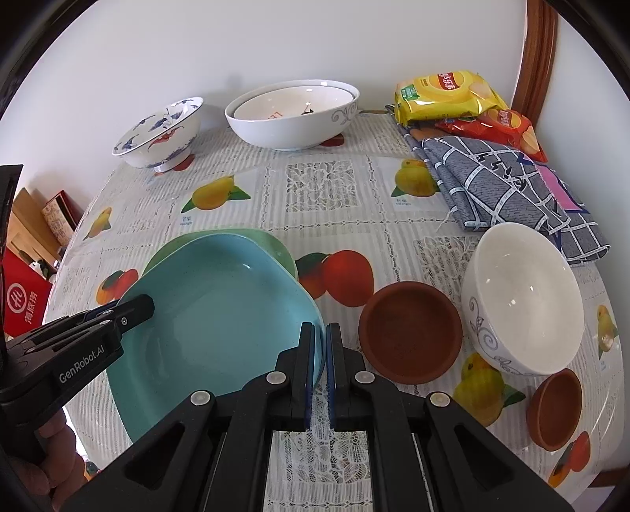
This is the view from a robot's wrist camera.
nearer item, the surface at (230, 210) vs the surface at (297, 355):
The surface at (297, 355).
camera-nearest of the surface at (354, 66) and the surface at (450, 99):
The surface at (450, 99).
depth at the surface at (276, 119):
23 centimetres.
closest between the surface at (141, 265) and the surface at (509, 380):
The surface at (509, 380).
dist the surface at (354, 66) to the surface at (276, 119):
25 centimetres.
